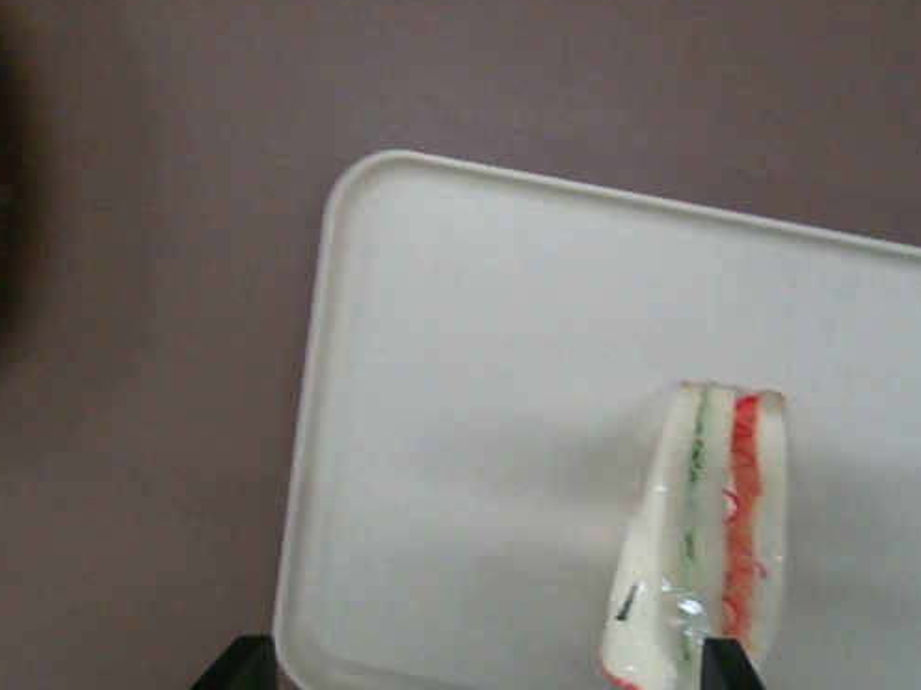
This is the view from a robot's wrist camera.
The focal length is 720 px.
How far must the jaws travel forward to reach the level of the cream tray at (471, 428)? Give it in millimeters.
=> 178
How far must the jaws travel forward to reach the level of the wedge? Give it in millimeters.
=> 121
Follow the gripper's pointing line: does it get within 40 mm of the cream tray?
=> yes
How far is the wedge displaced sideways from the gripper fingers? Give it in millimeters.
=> 77 to the right
